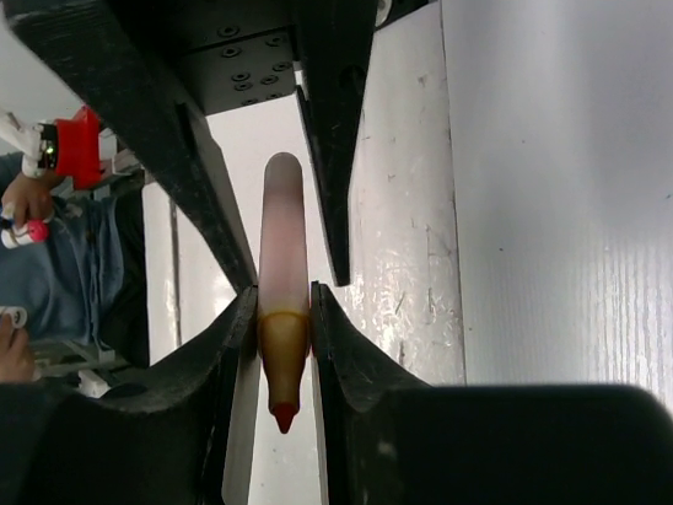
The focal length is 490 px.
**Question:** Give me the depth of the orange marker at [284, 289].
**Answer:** 13.2 centimetres

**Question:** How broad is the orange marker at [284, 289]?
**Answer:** 1.4 centimetres

